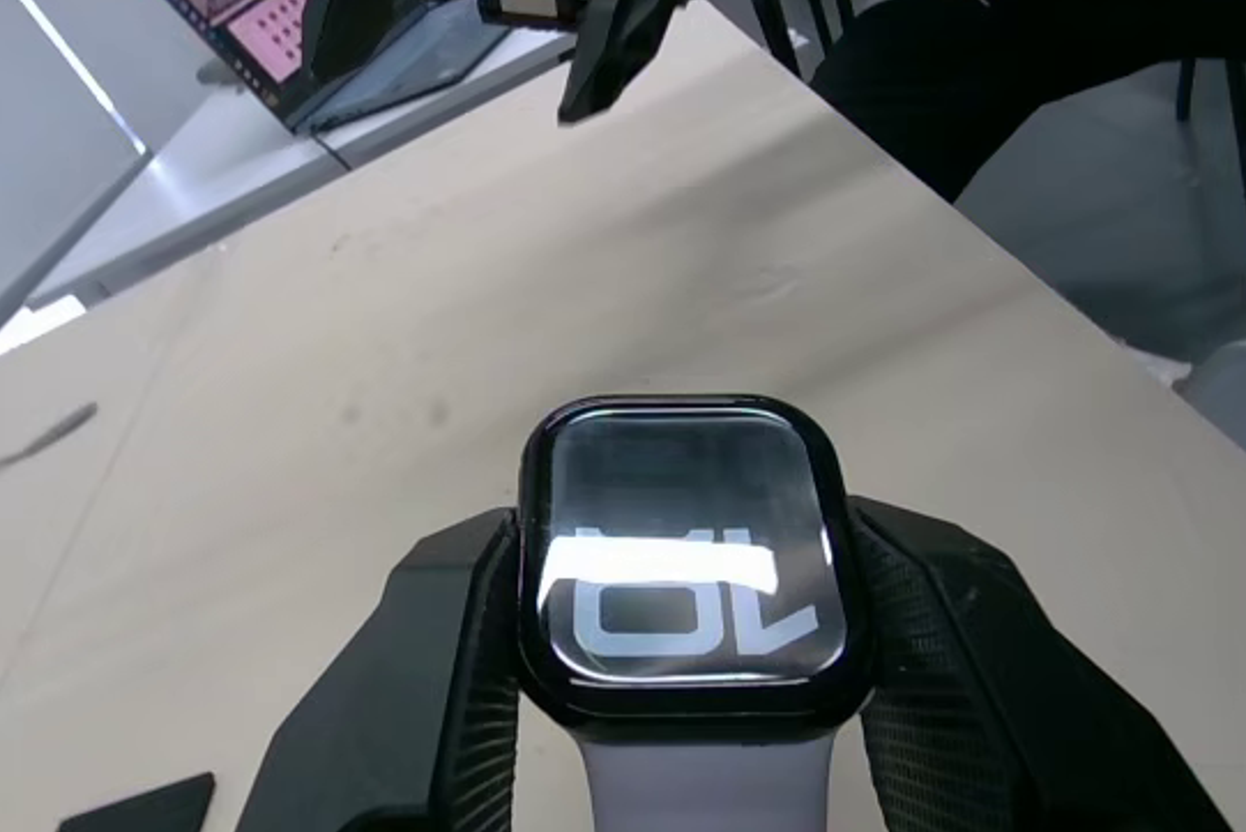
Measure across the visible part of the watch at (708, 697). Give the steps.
True size ≈ 3.0 cm
Opposite edges: (530, 697), (864, 697)
Apparent size = 864 − 530 = 334 px
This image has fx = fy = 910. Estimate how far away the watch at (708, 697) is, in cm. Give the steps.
Depth = focal length × true size / apparent size = 910 × 3.0 / 334 = 8.2 cm
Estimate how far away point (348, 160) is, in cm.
104.6
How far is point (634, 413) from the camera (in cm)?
10.2
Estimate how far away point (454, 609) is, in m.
0.077
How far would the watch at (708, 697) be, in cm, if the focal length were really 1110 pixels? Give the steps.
Depth = focal length × true size / apparent size = 1110 × 3.0 / 334 = 10.0 cm
